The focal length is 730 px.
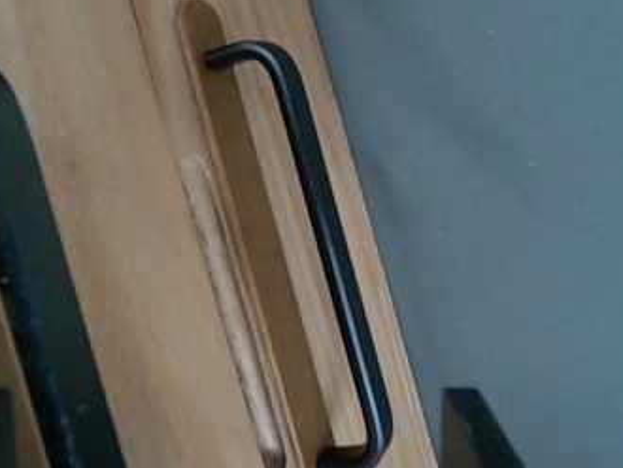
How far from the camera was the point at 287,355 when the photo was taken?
28.6cm

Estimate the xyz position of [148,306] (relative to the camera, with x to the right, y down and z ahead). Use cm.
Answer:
(-4.8, 2.1, 21.4)

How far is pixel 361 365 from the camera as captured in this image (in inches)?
11.17

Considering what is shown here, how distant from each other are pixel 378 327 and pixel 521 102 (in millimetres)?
135

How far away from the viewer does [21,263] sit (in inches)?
5.13

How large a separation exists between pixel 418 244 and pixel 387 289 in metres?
0.031

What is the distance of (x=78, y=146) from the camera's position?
0.198 metres

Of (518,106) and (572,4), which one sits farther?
(518,106)

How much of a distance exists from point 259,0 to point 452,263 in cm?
17.1

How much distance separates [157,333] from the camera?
0.711 ft

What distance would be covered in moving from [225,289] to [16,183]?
128 mm

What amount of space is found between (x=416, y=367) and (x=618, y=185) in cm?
14.5

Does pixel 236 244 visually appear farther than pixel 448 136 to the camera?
No

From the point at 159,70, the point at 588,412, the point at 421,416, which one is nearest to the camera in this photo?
the point at 159,70

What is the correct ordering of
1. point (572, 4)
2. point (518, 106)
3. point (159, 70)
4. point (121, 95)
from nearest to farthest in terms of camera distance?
point (121, 95), point (159, 70), point (572, 4), point (518, 106)

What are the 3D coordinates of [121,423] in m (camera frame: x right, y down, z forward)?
(-0.050, 0.050, 0.196)

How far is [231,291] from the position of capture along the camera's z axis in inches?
10.13

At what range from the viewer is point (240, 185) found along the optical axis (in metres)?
0.274

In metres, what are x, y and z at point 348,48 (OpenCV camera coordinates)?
(0.020, -0.100, 0.386)

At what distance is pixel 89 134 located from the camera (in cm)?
20.3

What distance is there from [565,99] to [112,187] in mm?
236

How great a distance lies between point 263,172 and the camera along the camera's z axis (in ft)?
0.969

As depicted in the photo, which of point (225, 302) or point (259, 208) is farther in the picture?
point (259, 208)
